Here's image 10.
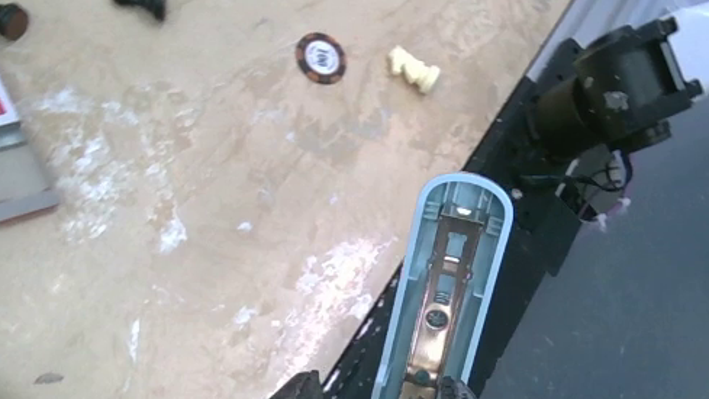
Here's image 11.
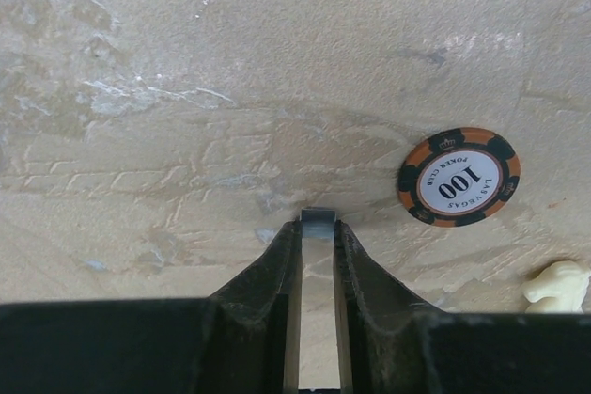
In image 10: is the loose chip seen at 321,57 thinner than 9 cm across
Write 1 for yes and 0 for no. 1
